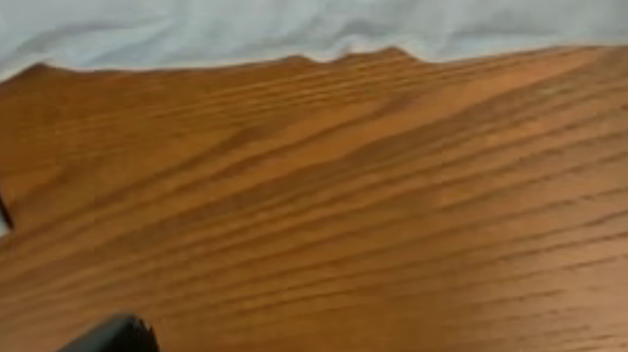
### Identify whichever of point (605,141) and point (155,42) lies farther from the camera.
1: point (155,42) 2: point (605,141)
1

### Identify whichever of point (124,174) and point (510,333) lies farther from the camera.
1: point (124,174) 2: point (510,333)
1

### Identify whichever of point (426,25) and point (271,295) lies farther from the camera.
1: point (426,25) 2: point (271,295)
2

### what is distance between point (271,295) and point (124,174)
1: 9 centimeters 2: 13 centimeters 3: 19 centimeters 4: 6 centimeters
1

### Where along the depth axis is point (474,184), counting from the camera?
1: 30 centimeters 2: 45 centimeters 3: 67 centimeters
1

